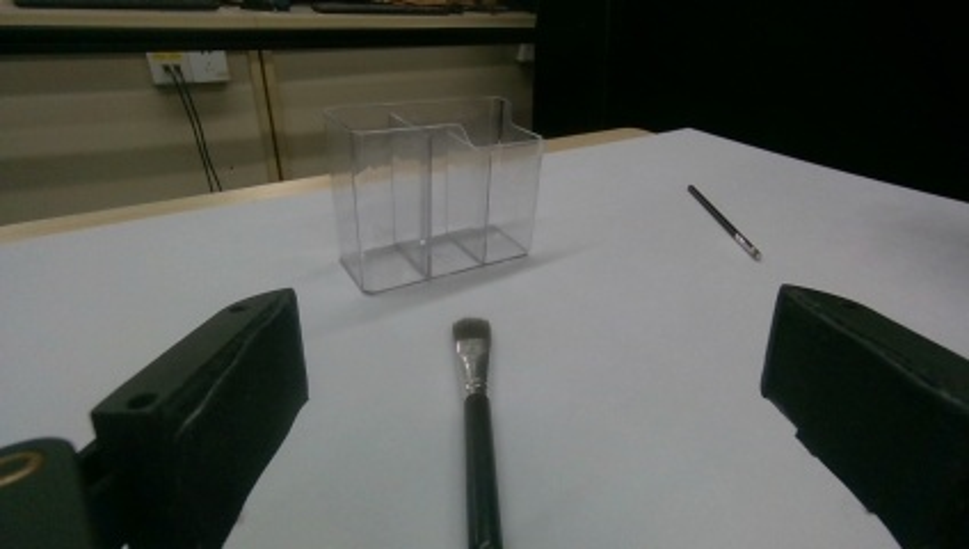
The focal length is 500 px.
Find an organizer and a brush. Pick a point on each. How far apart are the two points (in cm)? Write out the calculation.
Organizer: at (433, 161), depth ≈ 28.2 cm
Brush: at (471, 328), depth ≈ 27.5 cm
Difference in the image plane ≈ 9.7 cm
Depth difference = 28.2 - 27.5 = 0.7 cm
Distance = √(difference in the image plane² + depth difference²) = √(9.7² + 0.7²) = 9.7 cm
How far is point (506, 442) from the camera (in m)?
0.21
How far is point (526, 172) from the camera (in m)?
0.32
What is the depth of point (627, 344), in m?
0.28
